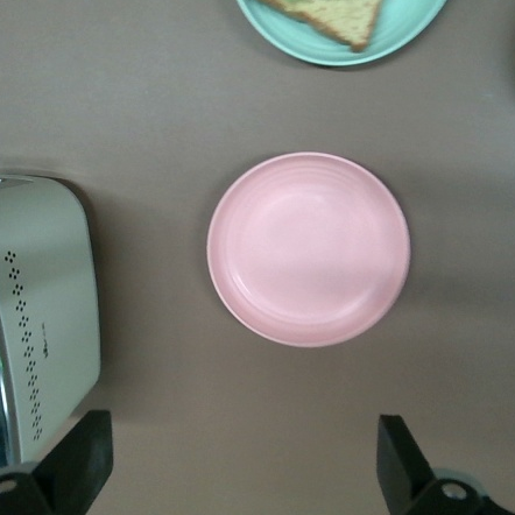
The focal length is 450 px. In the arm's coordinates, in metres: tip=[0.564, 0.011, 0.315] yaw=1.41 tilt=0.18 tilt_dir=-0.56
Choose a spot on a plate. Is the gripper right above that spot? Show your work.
Plate: pixel (310, 239)
Where the gripper would land: (285, 252)
Error right in the picture: about 0.026 m
Error up in the picture: about 0.013 m
Picture right, in the arm's axes = (cos(yaw), sin(yaw)) = (cos(1.41), sin(1.41)) = (0.160, 0.987)
Picture up, in the arm's axes = (-sin(yaw), cos(yaw)) = (-0.987, 0.160)
Move = error right * picture right + error up * picture up = 0.026 * (0.160, 0.987) + 0.013 * (-0.987, 0.160) = (-0.009, 0.028) m
Goal = tip + move = (0.564, 0.011) + (-0.009, 0.028) = (0.555, 0.039) m
Length of the move = sqrt((-0.009)^2 + 0.028^2) = 0.029 m
Lined up (within 0.02 m)? 0.029 >= 0.02, so no
